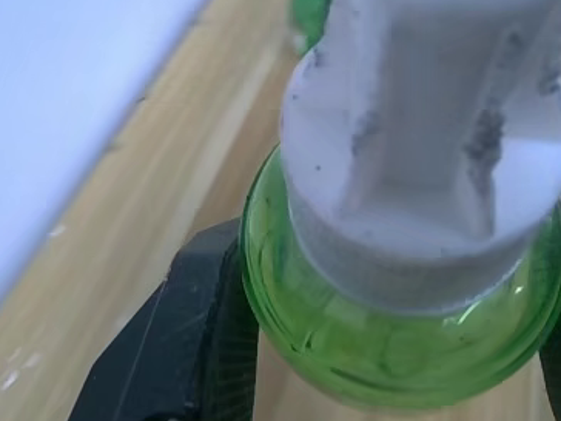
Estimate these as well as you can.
Operator: how about the spot at column 350, row 261, is it farther than 0.14 meters from the camera
Robot: no
Operator: What distance separates the spot at column 137, row 136 from the camera (metres)?
Robot: 0.272 meters
Operator: Can you tell how far the spot at column 506, row 361 is from the camera (metres)?
Robot: 0.071 meters
Operator: Is it the case that the spot at column 42, row 269 lies farther from the camera than the spot at column 216, row 238?
Robot: yes
Operator: How far are the spot at column 506, row 361 and the spot at column 137, row 136 from each other (metres)?
Robot: 0.226 meters
Operator: Where along the depth axis is the spot at column 88, row 252, counting from the camera (metres)?
Robot: 0.236 meters
Operator: Is the spot at column 119, row 276 nearer than 0.4 meters to the camera or not?
Robot: yes
Operator: Next, the distance between the spot at column 42, row 269 and the spot at column 88, row 252. (Unit: metres)
Robot: 0.017 meters
